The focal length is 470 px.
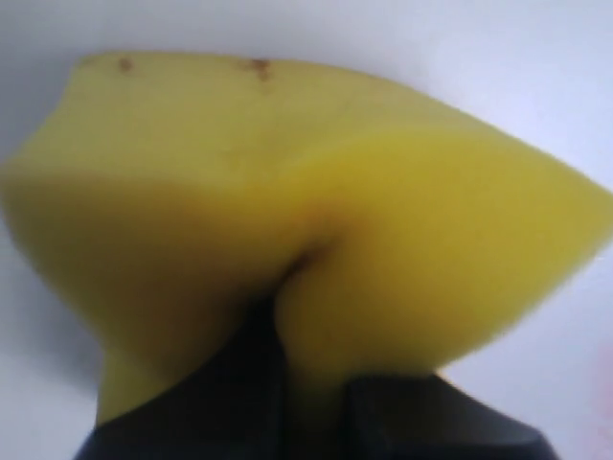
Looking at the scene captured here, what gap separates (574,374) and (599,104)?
8.9 centimetres

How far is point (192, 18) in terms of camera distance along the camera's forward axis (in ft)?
0.376

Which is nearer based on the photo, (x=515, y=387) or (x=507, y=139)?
(x=507, y=139)

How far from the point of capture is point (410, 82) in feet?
0.401

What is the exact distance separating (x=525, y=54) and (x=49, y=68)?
119mm

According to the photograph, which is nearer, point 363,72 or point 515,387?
point 363,72

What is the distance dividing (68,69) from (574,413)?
190 millimetres

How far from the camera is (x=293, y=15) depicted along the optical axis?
0.115 metres

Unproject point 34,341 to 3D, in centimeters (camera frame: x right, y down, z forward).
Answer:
(-8.2, 4.0, 14.4)

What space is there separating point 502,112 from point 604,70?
0.028 meters

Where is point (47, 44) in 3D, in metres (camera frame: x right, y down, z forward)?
(-0.062, -0.040, 0.115)

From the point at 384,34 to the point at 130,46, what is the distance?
0.062 metres

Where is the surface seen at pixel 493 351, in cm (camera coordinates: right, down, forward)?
(6.0, 4.5, 15.2)

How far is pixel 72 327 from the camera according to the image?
0.468ft

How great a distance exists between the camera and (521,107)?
0.412ft

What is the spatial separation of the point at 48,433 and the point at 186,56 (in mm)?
131

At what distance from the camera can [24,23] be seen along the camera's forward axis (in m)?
0.113

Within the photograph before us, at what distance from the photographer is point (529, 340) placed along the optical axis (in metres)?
0.152

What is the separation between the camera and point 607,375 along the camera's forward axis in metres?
0.158

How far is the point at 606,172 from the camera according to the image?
133mm

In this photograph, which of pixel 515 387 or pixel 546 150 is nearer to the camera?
pixel 546 150
